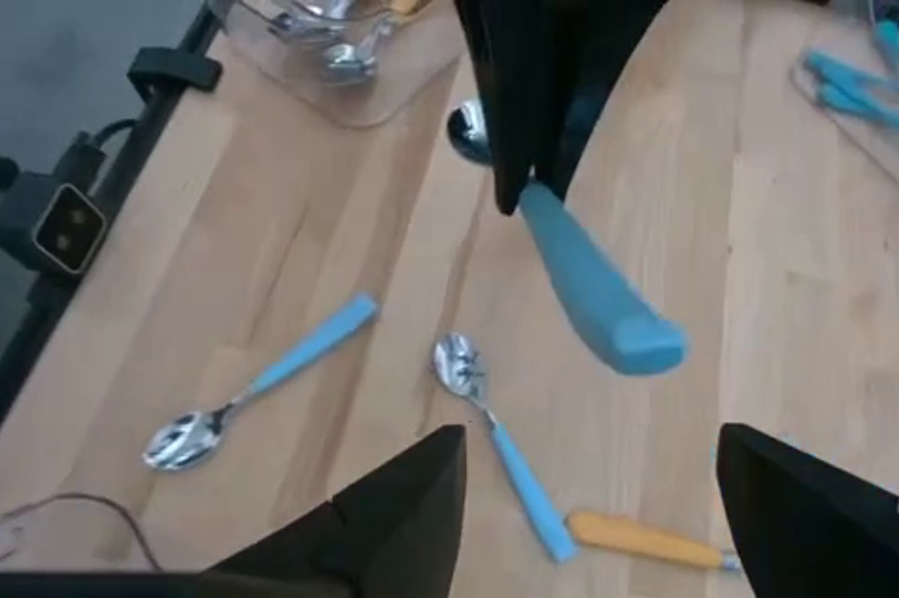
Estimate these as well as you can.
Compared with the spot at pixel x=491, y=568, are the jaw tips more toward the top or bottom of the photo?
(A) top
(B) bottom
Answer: (A)
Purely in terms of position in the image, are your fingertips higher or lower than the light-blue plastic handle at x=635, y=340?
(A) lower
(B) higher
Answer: (A)
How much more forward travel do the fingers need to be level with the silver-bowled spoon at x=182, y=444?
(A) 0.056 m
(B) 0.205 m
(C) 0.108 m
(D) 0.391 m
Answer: (B)
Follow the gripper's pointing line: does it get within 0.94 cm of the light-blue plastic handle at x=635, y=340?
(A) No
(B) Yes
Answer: (A)
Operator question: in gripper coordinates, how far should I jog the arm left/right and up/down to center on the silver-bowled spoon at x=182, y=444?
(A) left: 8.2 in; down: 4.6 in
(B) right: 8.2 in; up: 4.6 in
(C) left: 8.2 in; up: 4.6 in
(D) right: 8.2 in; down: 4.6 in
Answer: (A)
